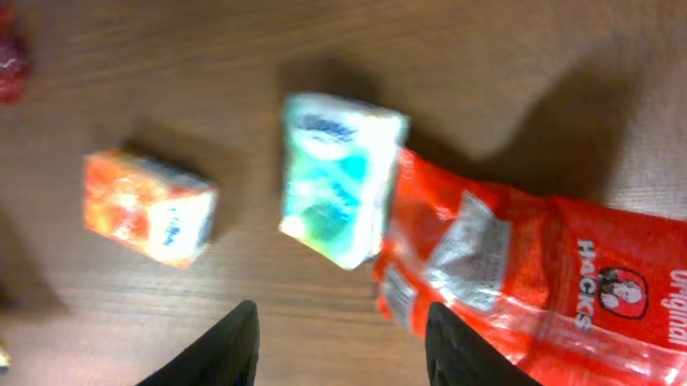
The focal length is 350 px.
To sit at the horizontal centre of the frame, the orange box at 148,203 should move right.
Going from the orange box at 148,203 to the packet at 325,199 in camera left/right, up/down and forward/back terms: 10.6 cm right, 0.3 cm up and 4.0 cm back.
